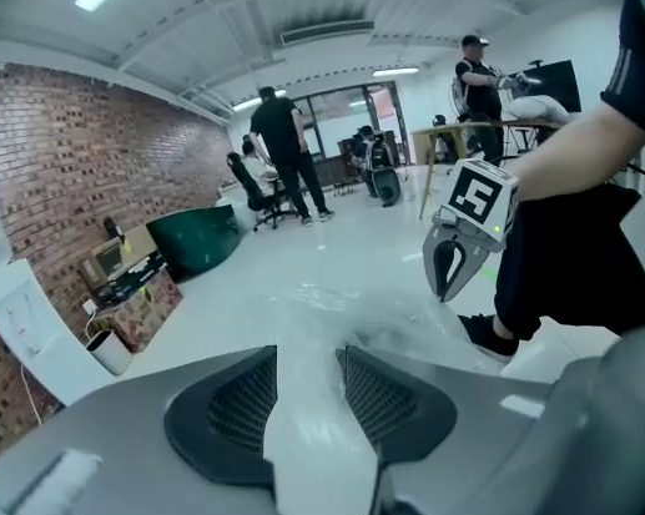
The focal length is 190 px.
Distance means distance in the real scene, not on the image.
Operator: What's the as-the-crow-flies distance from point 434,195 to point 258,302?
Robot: 2.28m
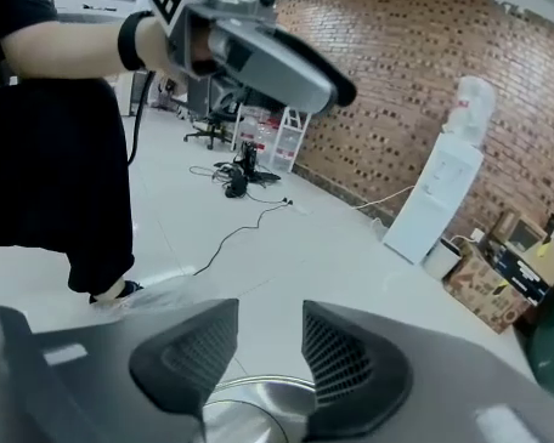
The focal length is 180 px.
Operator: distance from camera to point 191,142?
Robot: 1.95m
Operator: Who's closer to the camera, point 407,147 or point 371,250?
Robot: point 371,250
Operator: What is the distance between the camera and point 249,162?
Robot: 1.43m
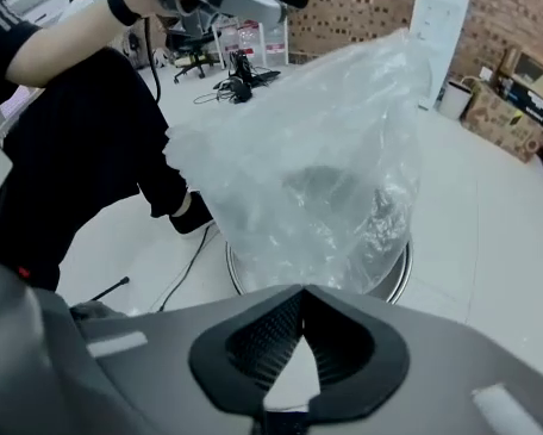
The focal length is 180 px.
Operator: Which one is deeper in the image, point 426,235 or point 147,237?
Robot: point 147,237
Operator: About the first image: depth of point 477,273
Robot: 0.82m
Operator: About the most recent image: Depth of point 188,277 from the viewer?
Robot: 0.53m
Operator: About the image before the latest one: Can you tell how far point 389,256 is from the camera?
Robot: 1.09m
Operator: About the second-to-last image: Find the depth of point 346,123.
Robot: 1.59m
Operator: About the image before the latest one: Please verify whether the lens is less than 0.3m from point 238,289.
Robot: no
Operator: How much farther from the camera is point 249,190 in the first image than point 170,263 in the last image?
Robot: 1.80m
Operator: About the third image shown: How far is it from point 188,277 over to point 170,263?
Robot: 0.09m
